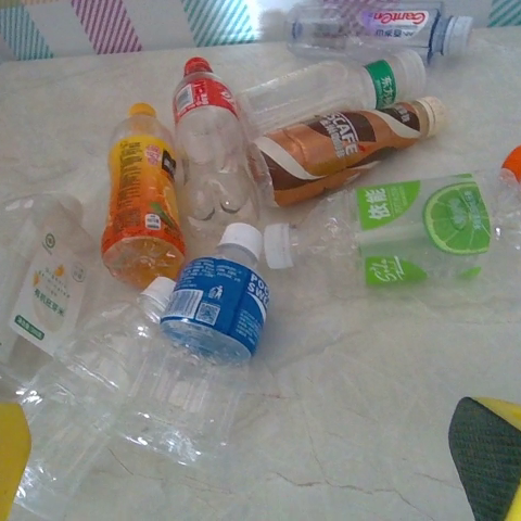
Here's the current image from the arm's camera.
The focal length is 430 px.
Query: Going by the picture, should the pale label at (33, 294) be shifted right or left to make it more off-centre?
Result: left
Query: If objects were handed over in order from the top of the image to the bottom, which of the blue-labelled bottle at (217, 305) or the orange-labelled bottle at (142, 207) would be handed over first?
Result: the orange-labelled bottle
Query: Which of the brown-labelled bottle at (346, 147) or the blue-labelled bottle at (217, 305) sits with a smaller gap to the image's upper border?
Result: the brown-labelled bottle
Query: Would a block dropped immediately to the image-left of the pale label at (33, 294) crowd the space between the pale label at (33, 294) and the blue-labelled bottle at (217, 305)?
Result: no
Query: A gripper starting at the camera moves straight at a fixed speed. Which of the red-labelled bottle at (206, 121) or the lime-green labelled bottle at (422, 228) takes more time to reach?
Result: the red-labelled bottle
